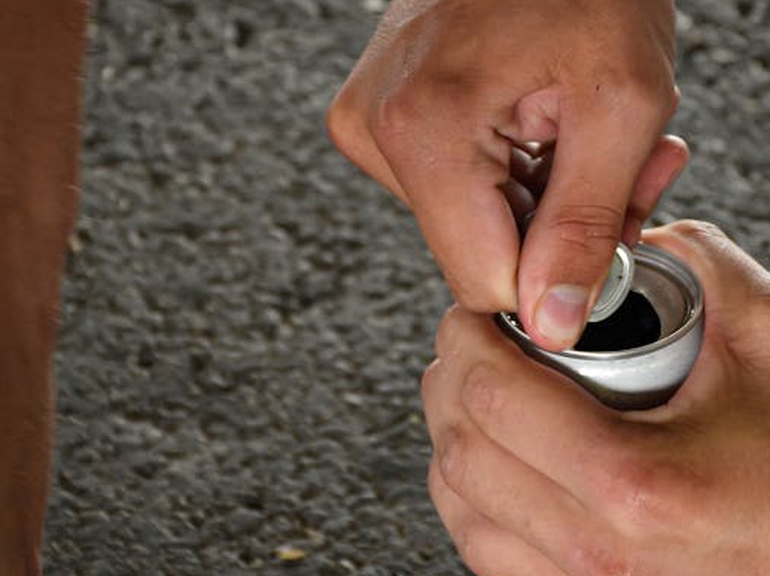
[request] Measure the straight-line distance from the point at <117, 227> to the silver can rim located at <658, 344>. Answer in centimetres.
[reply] 39.7
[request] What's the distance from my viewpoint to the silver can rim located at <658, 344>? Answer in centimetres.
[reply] 82.1
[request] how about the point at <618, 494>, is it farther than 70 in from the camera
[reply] No.
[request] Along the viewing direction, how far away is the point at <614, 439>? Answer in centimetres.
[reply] 82.3
